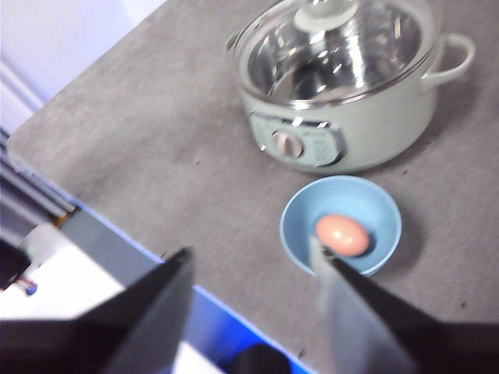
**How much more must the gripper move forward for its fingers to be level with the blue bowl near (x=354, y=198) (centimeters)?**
25.6 cm

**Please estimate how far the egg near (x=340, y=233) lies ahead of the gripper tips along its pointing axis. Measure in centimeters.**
21.5 cm

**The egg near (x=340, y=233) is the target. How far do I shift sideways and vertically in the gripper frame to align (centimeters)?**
right 9.1 cm / down 11.0 cm

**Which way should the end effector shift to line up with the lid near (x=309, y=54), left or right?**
right

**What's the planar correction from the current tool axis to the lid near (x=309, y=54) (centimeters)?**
right 7.9 cm / up 6.6 cm

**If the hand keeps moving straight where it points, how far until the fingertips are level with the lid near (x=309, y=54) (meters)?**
0.431 m

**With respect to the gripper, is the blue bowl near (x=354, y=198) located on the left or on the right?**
right

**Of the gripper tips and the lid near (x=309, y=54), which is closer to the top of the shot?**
the lid near (x=309, y=54)

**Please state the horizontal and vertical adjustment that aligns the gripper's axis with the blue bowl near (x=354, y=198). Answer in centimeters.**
right 11.4 cm / down 8.7 cm

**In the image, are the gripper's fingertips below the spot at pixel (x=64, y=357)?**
no

